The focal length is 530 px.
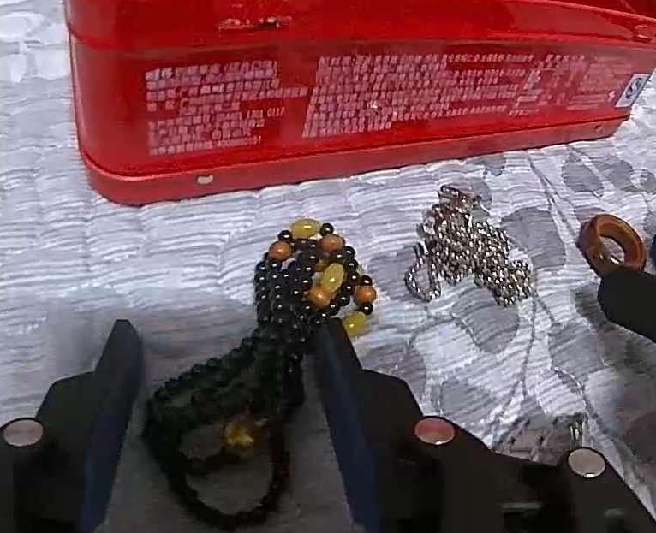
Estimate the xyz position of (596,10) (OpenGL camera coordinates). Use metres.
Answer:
(0.095, 0.080, -0.146)

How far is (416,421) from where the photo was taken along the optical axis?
0.284 feet

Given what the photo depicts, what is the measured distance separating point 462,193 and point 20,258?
0.140m

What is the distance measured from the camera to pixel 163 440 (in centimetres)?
11.0

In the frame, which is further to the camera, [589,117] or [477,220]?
[589,117]

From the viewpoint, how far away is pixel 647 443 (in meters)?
0.141

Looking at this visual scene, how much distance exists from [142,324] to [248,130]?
58 mm

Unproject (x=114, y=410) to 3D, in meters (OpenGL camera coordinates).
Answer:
(-0.037, -0.027, -0.087)

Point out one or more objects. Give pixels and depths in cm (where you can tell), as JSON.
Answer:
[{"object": "ring", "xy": [611, 243]}, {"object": "open red tin box", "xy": [313, 76], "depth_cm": 12.7}, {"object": "silver ball chain", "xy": [470, 252]}]

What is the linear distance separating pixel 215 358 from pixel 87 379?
0.038m

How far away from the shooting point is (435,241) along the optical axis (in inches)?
6.31

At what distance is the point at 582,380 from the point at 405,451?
0.097 m

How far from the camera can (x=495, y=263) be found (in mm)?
162

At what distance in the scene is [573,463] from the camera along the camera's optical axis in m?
0.074

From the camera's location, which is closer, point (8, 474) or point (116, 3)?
point (8, 474)

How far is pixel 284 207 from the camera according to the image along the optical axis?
157 mm

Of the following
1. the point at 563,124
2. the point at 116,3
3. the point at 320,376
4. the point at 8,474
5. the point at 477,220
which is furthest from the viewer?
the point at 563,124

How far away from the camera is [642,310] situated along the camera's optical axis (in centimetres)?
13.7
